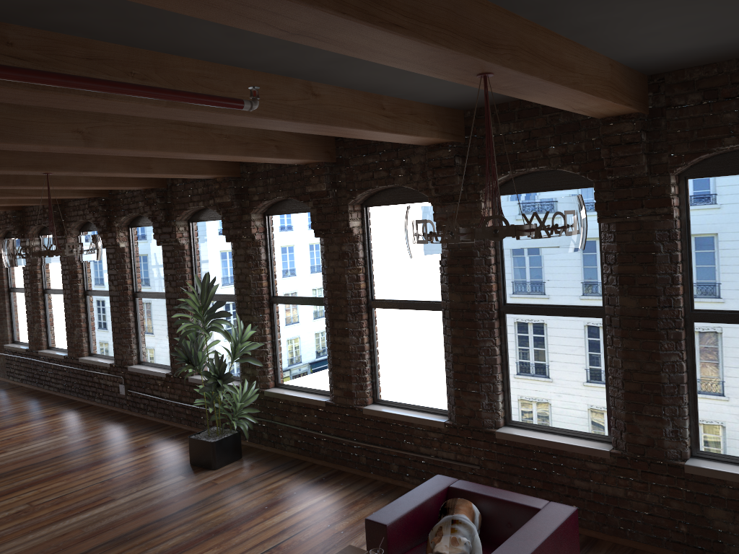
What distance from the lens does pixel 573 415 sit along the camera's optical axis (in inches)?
202

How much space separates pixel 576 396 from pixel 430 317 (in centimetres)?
148

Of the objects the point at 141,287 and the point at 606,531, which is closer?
the point at 606,531

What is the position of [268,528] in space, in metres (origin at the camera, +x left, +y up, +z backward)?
(0.84, -2.35, -5.35)

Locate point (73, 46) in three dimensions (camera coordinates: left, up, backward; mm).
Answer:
(1302, 886, -2817)

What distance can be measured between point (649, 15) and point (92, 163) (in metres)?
4.83

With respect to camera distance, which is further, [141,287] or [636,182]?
[141,287]

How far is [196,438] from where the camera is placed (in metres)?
6.87

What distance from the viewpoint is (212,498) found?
6.04 m

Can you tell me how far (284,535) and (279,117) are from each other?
11.3 feet

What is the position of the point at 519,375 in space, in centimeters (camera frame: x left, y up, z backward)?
(-127, -108, -540)

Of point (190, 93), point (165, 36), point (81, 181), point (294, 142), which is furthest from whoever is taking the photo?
point (81, 181)

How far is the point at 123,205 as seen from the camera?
8866 mm

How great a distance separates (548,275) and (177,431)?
536 cm

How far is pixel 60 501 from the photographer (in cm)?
618

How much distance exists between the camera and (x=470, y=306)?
5.46 metres

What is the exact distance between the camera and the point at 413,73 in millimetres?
3927

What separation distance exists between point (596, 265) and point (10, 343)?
11.2 metres

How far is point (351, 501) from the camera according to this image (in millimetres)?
5777

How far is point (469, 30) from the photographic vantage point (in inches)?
101

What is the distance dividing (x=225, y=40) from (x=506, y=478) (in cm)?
415

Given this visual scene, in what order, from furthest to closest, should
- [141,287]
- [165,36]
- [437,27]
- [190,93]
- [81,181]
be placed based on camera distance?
[141,287], [81,181], [165,36], [190,93], [437,27]

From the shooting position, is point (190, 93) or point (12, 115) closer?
point (190, 93)
